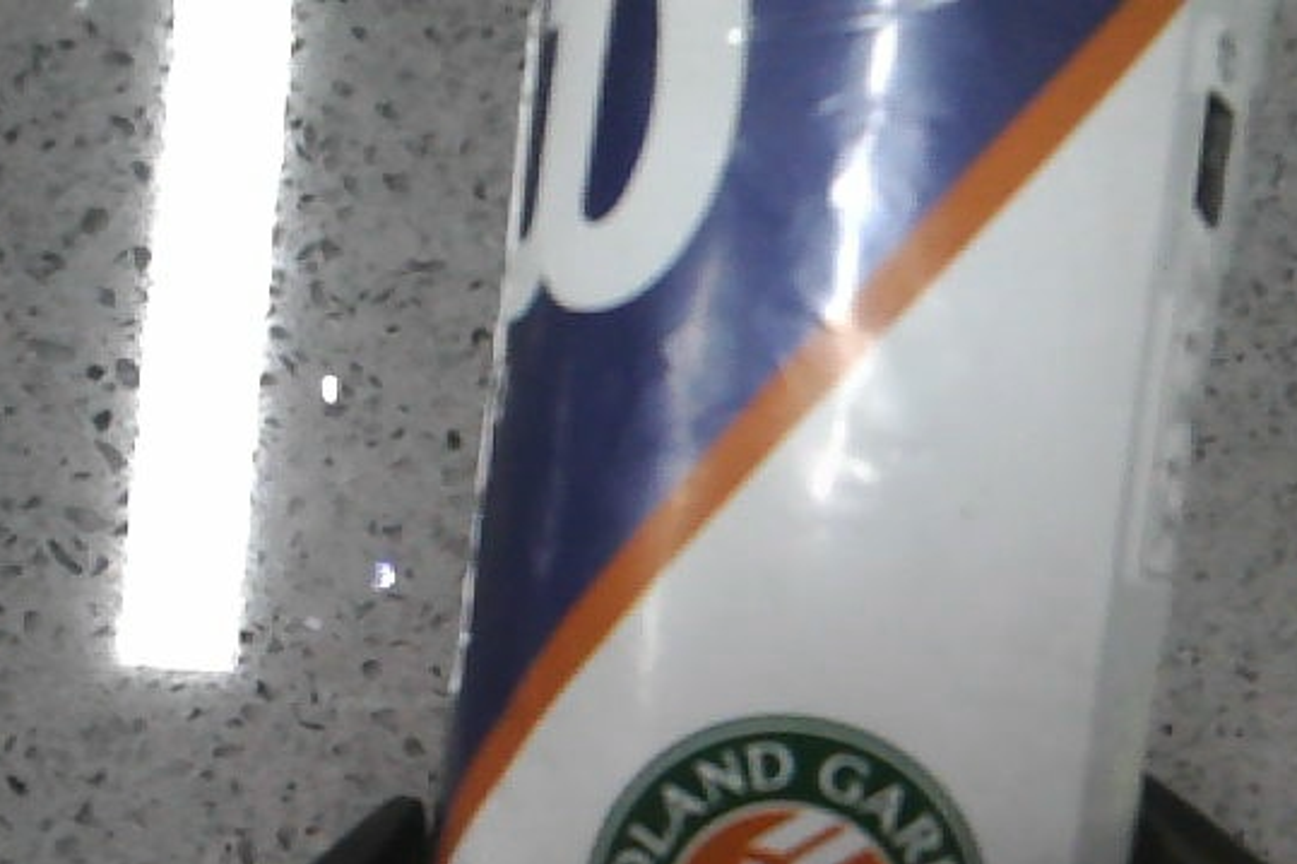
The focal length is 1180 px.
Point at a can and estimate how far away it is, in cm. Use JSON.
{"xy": [797, 482], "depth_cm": 7.7}
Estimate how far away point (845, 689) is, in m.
0.078
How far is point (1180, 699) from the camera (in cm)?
17.3
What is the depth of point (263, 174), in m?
0.145
